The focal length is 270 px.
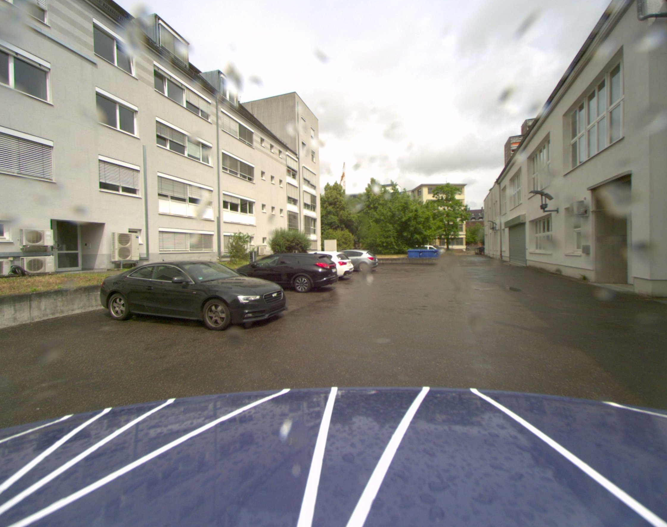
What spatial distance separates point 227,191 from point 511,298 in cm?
1900

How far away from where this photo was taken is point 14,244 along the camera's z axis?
9.68m

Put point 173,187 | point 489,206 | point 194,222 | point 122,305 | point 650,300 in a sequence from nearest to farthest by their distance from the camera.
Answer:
point 122,305 < point 650,300 < point 173,187 < point 194,222 < point 489,206

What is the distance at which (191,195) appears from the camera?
17084 millimetres

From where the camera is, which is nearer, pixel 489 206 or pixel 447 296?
pixel 447 296

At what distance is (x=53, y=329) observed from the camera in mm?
6202

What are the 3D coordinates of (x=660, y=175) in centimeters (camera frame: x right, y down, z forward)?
(839, -226, 683)

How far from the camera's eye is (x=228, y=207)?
20.5 metres

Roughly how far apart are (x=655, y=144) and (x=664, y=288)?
147 inches

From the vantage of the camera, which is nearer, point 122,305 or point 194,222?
point 122,305

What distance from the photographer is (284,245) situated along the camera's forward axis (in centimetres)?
2020

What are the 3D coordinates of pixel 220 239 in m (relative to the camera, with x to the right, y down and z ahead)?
(-8.10, -1.78, 19.49)

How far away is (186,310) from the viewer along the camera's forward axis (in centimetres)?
554

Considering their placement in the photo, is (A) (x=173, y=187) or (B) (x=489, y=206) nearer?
(A) (x=173, y=187)

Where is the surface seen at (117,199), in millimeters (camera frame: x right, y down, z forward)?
(-10275, -3065, 12825)

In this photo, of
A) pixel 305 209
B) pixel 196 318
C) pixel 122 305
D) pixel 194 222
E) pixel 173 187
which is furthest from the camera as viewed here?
pixel 305 209

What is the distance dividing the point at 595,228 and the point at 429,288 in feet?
21.0

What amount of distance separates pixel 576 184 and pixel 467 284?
6144mm

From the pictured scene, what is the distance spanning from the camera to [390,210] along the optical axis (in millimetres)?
30545

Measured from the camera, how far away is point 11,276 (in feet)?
31.0

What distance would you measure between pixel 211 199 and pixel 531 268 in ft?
69.3

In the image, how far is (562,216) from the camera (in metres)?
12.7

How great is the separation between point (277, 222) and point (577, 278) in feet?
75.2
